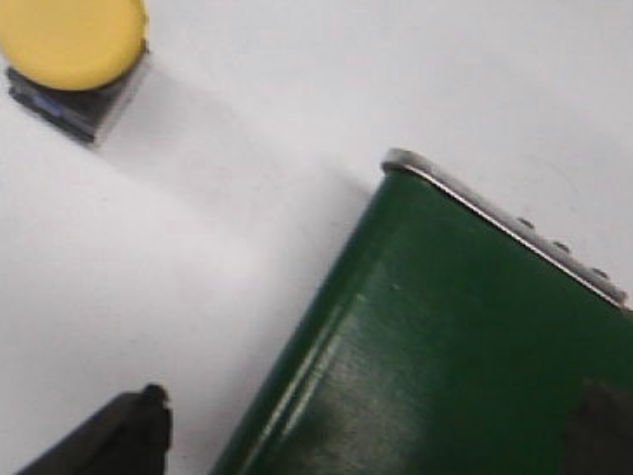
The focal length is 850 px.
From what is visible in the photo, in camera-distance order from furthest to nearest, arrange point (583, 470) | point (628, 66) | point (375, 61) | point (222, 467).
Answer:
point (628, 66)
point (375, 61)
point (222, 467)
point (583, 470)

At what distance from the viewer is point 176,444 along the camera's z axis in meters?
0.291

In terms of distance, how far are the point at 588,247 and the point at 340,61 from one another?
12.0 centimetres

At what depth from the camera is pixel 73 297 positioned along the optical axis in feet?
0.951

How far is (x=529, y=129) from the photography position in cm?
32.8

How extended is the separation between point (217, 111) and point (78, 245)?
0.066 m

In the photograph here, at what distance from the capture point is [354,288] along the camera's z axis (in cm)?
24.0

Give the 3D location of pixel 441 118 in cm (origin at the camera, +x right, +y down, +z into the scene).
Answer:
(4.7, -4.5, 32.1)

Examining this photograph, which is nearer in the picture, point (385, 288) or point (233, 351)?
point (385, 288)

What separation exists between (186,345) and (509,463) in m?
0.117

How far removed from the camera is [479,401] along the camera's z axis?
0.791 feet

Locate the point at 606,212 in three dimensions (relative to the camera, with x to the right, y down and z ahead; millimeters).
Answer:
(115, -10, 331)

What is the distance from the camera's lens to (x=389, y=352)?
0.237 metres

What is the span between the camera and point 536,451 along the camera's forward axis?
0.799ft

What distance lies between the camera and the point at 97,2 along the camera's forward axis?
0.226m

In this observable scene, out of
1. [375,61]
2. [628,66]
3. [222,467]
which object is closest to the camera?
[222,467]

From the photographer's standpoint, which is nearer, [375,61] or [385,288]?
[385,288]

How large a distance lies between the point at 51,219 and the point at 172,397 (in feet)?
0.237

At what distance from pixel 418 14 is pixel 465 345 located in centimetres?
14.2

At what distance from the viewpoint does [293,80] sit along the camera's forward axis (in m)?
0.312

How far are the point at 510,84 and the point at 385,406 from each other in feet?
0.500

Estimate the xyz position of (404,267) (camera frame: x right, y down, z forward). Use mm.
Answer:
(25, 9, 240)

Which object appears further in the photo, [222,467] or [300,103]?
[300,103]
